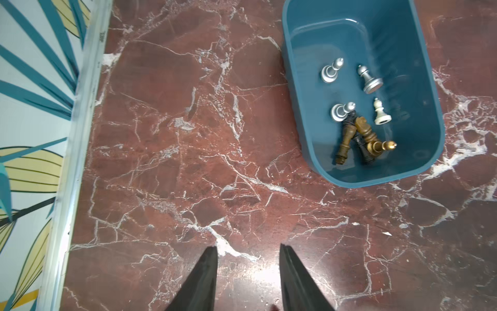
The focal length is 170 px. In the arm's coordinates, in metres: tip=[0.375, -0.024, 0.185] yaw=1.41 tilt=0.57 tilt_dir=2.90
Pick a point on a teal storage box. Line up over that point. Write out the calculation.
Teal storage box: pixel (370, 33)
Spot straight below the gripper: (242, 202)
Offset right in the image ≈ 0.197 m
Offset up in the image ≈ 0.243 m
Image right, in the arm's axes = (cos(yaw), sin(yaw)) = (cos(1.41), sin(1.41)) = (0.160, 0.987)
Image up, in the arm's axes = (-sin(yaw), cos(yaw)) = (-0.987, 0.160)
Move = offset right × image right + offset up × image up = 0.197 × (0.160, 0.987) + 0.243 × (-0.987, 0.160) = (-0.208, 0.233) m
Goal = tip + move = (0.375, -0.024) + (-0.208, 0.233) = (0.167, 0.209) m
Length of the move = √((-0.208)² + 0.233²) = 0.312 m
Lined up to begin with (within 0.02 m)? 0.312 ≥ 0.02, so no
